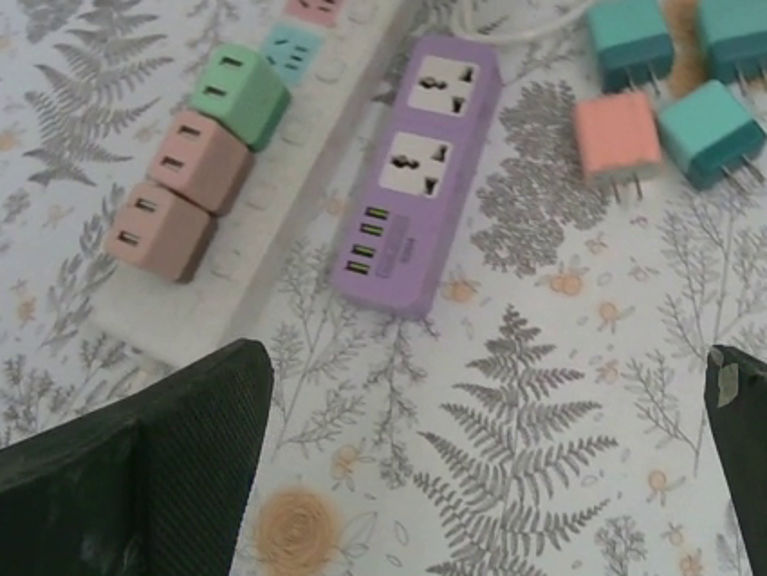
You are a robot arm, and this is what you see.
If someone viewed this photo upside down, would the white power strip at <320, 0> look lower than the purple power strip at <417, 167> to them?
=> yes
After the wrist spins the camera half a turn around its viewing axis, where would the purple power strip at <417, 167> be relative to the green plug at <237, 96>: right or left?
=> left
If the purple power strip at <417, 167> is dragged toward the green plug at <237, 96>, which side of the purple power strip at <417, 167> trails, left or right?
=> right
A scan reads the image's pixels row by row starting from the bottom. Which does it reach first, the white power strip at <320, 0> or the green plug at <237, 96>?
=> the green plug
